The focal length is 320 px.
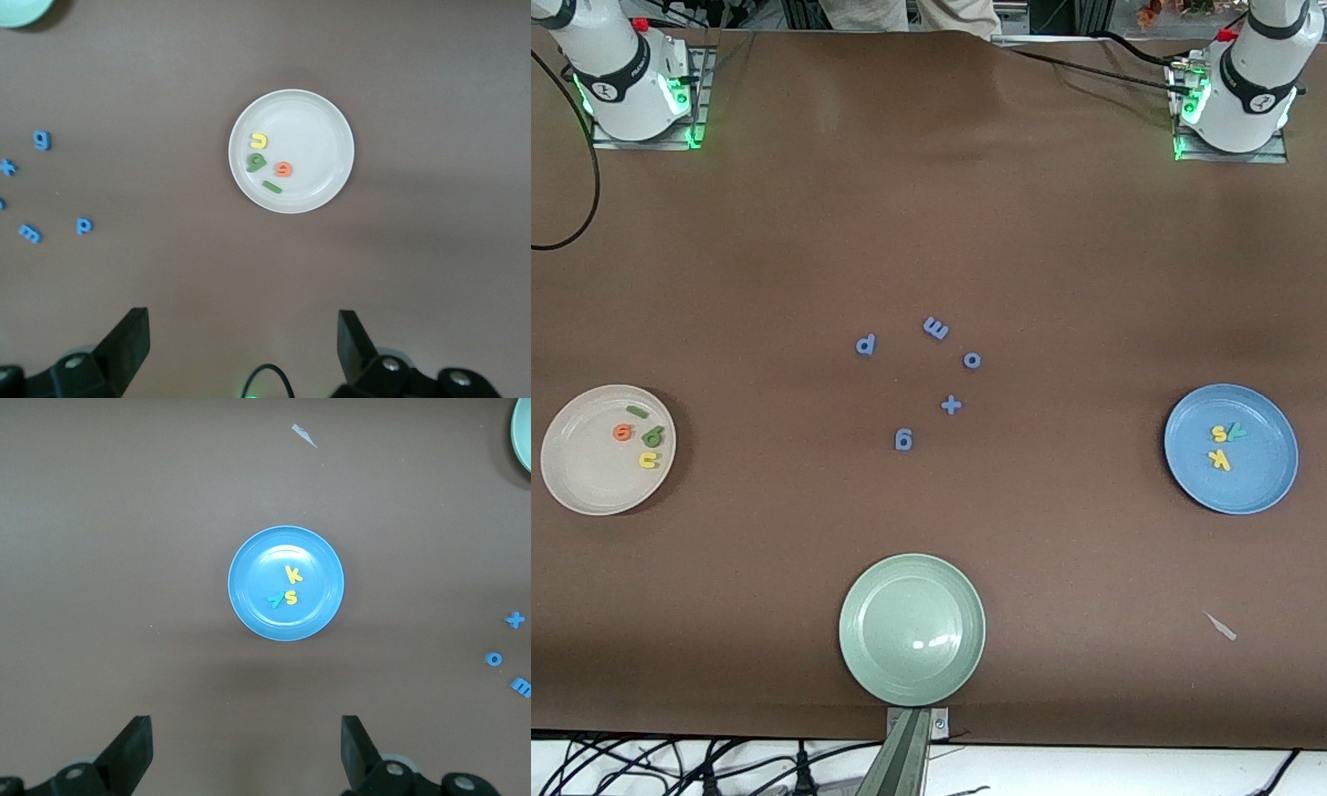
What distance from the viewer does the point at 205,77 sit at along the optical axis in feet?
1.67

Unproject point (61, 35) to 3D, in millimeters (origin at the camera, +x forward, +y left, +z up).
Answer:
(507, 328, 263)

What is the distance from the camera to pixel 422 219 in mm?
549

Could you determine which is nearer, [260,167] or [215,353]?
[260,167]

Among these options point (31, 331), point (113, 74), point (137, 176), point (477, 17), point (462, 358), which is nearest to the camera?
point (477, 17)

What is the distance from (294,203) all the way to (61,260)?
18.56 inches

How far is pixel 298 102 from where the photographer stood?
1.648 feet

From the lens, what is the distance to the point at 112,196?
579 millimetres

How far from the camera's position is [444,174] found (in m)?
0.53

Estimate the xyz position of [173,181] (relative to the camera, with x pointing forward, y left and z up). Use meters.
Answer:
(0.563, 0.165, 0.034)

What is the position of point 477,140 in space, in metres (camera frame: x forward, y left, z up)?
(0.507, -0.334, 0.095)

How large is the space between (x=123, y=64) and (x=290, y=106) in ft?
0.91

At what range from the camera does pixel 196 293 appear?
624mm

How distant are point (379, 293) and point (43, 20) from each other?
2.394 feet

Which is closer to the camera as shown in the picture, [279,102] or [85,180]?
[279,102]

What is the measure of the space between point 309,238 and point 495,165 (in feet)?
1.07

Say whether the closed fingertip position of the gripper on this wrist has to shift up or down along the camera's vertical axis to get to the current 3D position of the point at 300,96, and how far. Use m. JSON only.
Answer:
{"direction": "up", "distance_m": 0.220}

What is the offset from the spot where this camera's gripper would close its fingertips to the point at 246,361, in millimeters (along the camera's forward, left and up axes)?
(495, 32, -272)

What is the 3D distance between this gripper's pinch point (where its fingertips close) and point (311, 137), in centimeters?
40.0

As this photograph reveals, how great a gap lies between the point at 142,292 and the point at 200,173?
273mm

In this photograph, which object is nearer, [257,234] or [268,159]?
[268,159]

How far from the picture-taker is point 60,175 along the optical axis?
0.57m

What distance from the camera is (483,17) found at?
18.05 inches

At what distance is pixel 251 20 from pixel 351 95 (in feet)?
0.62

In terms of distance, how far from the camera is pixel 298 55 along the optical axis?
1.608 ft

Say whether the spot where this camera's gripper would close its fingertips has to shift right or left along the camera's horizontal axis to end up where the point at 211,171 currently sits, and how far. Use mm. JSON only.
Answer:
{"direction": "left", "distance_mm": 86}

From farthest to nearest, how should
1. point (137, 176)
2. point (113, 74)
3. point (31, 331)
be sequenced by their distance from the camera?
point (31, 331) → point (137, 176) → point (113, 74)
